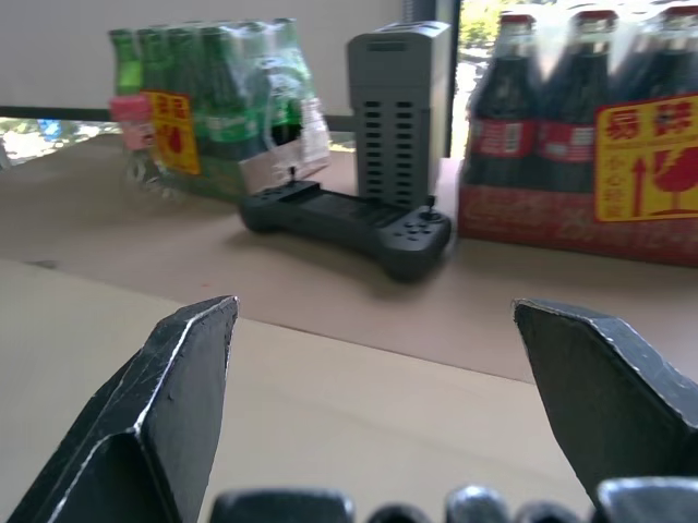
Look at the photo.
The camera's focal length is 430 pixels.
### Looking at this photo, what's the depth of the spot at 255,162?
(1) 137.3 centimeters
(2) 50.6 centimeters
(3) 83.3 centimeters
2

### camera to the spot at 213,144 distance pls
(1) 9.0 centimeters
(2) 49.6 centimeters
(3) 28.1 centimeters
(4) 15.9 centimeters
2

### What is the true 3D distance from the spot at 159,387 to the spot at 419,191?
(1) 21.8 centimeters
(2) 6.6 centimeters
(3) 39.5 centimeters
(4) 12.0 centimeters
3

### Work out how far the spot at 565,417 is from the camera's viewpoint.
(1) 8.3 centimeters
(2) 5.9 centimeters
1

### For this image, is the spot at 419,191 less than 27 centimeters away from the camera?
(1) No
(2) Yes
1

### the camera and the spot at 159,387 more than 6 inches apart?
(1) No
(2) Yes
1

